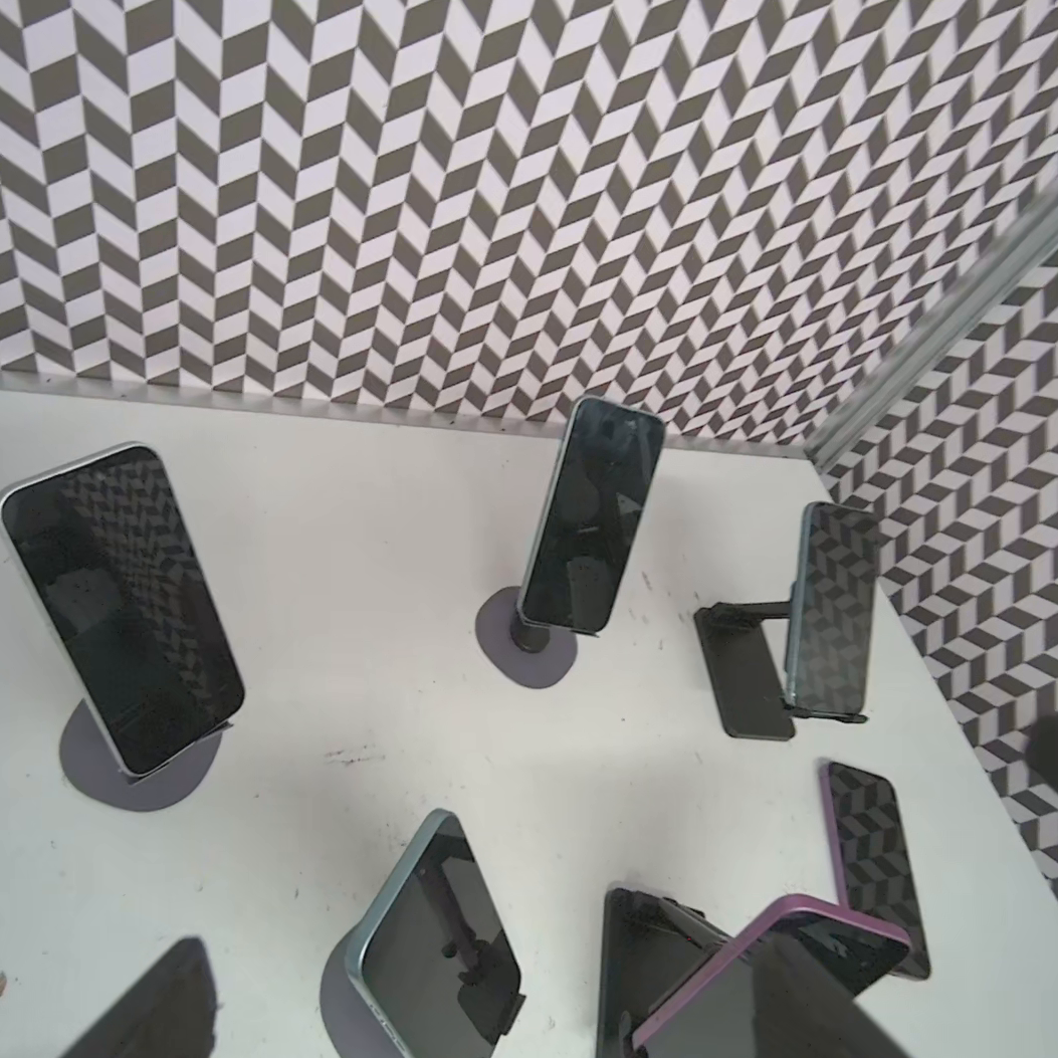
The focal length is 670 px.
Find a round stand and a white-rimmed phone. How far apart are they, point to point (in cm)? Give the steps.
Round stand: pixel (526, 668), depth ≈ 51.9 cm
White-rimmed phone: pixel (90, 521), depth ≈ 29.5 cm
Difference across the image ≈ 22.5 cm
Depth difference = 51.9 - 29.5 = 22.4 cm
Distance = √(difference across the image² + depth difference²) = √(22.5² + 22.4²) = 31.7 cm
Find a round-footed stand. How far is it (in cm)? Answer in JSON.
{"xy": [359, 1037], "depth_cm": 36.1}
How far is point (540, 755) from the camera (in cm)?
48.7
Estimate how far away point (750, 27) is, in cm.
45.1
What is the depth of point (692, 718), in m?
0.550
